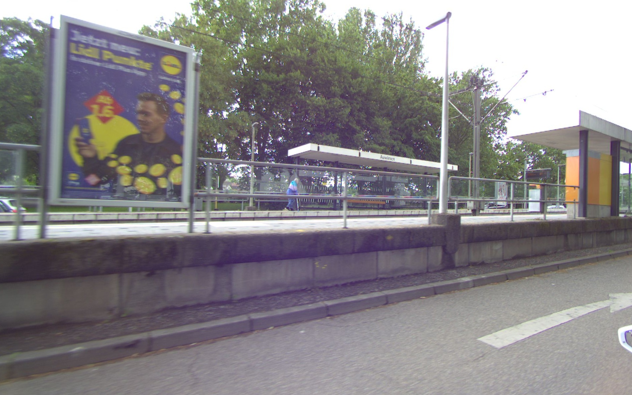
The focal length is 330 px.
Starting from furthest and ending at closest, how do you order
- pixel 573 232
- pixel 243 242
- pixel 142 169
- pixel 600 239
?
1. pixel 600 239
2. pixel 573 232
3. pixel 243 242
4. pixel 142 169

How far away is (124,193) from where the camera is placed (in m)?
3.59

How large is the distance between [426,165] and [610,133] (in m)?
9.82

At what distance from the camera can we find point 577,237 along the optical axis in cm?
900

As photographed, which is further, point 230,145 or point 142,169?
point 230,145

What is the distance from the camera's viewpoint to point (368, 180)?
35.9 metres

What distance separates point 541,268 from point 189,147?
719 centimetres

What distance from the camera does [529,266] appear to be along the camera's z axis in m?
6.66

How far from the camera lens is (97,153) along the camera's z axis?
3476 millimetres

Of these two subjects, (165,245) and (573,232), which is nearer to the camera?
(165,245)

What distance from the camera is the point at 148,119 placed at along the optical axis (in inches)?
145

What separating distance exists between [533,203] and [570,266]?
1750mm

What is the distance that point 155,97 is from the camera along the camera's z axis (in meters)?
3.76

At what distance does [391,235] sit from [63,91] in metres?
4.59

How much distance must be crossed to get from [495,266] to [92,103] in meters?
7.00

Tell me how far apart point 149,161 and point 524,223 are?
301 inches

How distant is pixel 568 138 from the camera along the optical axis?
10794mm

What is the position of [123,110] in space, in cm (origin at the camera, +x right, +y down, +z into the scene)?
(-211, -92, 360)

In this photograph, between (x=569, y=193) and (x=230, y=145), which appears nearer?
(x=569, y=193)

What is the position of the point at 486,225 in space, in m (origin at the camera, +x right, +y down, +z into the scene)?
(3.50, 0.55, 6.66)

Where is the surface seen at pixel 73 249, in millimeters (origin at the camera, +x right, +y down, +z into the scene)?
(-2378, 487, 3210)

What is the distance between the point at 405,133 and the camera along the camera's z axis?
1397 inches

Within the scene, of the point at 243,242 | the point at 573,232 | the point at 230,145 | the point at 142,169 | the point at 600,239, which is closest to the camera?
the point at 142,169
